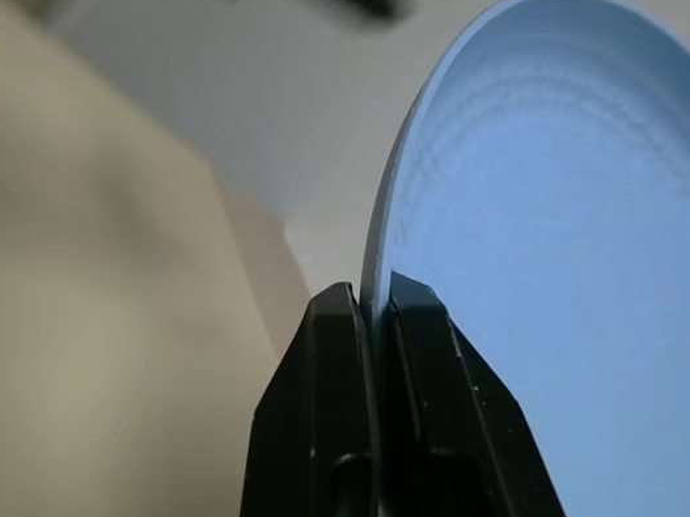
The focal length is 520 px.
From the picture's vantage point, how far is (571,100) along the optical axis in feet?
0.517

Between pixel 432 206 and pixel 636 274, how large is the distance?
0.267 feet

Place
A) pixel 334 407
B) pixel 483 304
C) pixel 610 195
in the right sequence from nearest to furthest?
1. pixel 334 407
2. pixel 483 304
3. pixel 610 195

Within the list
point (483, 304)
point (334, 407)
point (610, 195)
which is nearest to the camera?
point (334, 407)

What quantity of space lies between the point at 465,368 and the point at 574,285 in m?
0.092

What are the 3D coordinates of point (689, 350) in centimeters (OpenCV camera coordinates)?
(10.9, 2.9, 17.0)

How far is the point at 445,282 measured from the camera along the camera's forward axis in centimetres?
12.3

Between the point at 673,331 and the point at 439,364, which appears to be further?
the point at 673,331

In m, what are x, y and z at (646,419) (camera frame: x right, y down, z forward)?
(0.086, 0.046, 0.151)

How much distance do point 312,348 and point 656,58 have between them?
0.157 meters

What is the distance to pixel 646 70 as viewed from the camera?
0.549 feet

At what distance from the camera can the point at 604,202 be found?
161 millimetres

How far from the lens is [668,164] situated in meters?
0.180

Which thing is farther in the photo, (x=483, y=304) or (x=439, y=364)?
(x=483, y=304)

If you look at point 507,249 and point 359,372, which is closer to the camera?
point 359,372

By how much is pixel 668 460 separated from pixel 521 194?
87 mm

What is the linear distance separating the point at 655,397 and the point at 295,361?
5.22 inches

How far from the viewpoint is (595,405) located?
14.1 cm

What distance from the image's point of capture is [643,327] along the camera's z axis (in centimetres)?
16.1

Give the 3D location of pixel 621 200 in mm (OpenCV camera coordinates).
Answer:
(86, -18, 166)

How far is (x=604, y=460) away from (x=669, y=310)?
0.060 metres

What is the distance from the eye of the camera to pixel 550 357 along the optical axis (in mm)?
135

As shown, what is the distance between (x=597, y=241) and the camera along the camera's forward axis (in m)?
0.156
